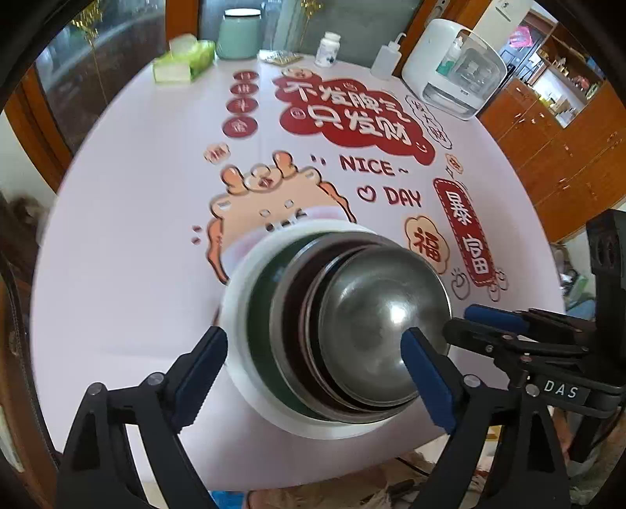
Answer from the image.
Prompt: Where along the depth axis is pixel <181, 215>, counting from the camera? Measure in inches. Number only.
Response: 9.7

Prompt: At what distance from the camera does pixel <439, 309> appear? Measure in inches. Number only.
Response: 6.4

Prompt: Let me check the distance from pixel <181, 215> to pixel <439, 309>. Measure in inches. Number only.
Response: 10.9

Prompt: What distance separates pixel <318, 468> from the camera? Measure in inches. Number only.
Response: 7.2

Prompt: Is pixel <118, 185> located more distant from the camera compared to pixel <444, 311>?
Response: Yes.

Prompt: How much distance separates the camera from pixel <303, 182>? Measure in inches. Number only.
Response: 11.9

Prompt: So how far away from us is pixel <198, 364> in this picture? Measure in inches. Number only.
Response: 3.2

